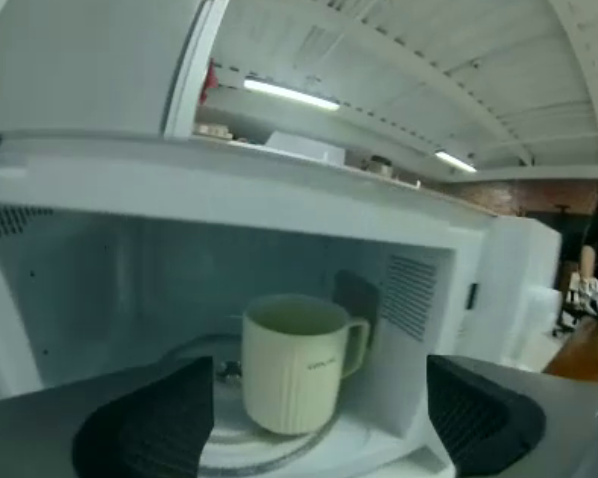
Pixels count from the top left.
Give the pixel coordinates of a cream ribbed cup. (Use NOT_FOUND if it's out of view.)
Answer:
[299, 363]
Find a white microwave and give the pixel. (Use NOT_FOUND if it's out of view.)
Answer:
[223, 184]
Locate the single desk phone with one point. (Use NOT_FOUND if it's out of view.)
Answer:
NOT_FOUND
